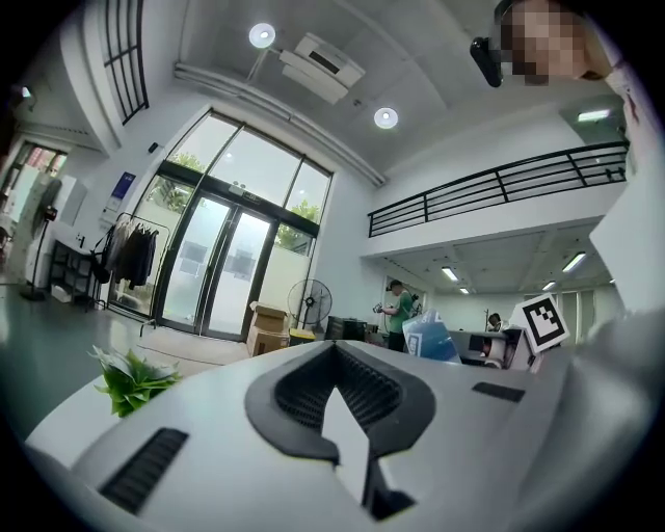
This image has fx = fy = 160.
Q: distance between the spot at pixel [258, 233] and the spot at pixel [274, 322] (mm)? Straight line: 1627 mm.
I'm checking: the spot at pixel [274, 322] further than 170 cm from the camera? Yes.
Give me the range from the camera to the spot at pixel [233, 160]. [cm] The depth is 247.2 cm.
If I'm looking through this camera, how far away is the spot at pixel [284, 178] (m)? Somewhere near 3.121 m.
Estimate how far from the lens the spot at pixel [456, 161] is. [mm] That's 2415 mm.
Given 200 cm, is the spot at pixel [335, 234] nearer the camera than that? No.
